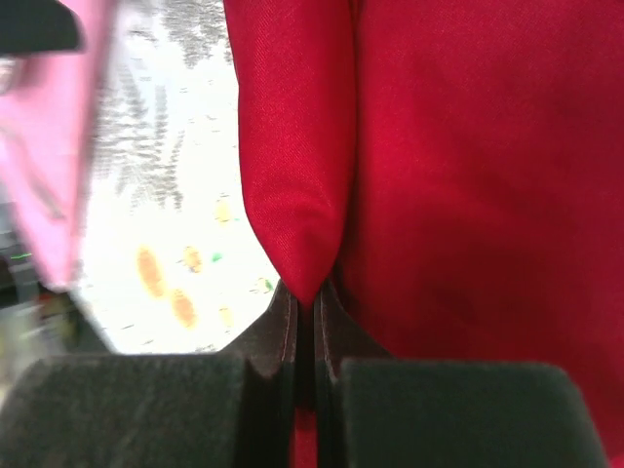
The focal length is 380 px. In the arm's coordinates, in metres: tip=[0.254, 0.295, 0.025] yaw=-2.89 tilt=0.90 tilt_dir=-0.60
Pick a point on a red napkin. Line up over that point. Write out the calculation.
Red napkin: at (432, 145)
Going straight down, the gripper lands at: (327, 279)
Error right in the picture ≈ 0.043 m
Error up in the picture ≈ 0.054 m
Picture right, in the arm's axes = (cos(yaw), sin(yaw)) = (cos(-2.89), sin(-2.89)) = (-0.969, -0.249)
Picture up, in the arm's axes = (-sin(yaw), cos(yaw)) = (0.249, -0.969)
Move = error right * picture right + error up * picture up = 0.043 * (-0.969, -0.249) + 0.054 * (0.249, -0.969) = (-0.028, -0.063) m
New position = tip + move = (0.254, 0.295) + (-0.028, -0.063) = (0.226, 0.232) m
Length of the move = sqrt((-0.028)^2 + (-0.063)^2) = 0.069 m
Already lined up (within 0.02 m)? 0.069 >= 0.02, so no
